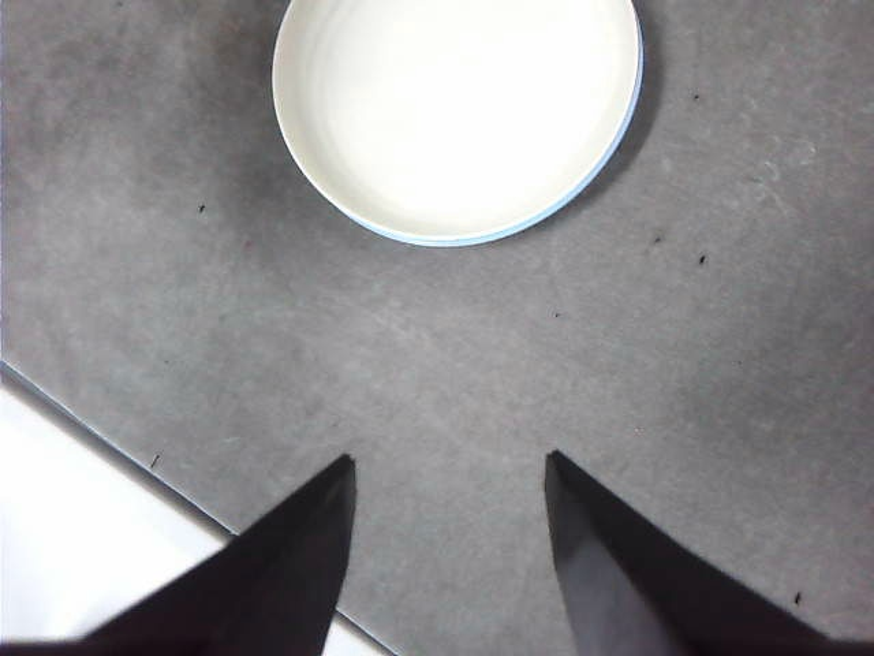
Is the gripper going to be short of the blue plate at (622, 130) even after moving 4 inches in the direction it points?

Yes

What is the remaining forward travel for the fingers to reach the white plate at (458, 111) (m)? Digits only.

0.277

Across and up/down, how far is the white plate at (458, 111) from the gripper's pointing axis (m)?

0.006 right, 0.059 up

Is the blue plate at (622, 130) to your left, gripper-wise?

No

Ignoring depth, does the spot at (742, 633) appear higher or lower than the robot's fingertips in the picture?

Lower

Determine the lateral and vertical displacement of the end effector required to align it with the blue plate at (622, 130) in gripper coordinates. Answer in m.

0.088 right, 0.051 up

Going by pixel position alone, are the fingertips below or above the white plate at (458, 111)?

Below

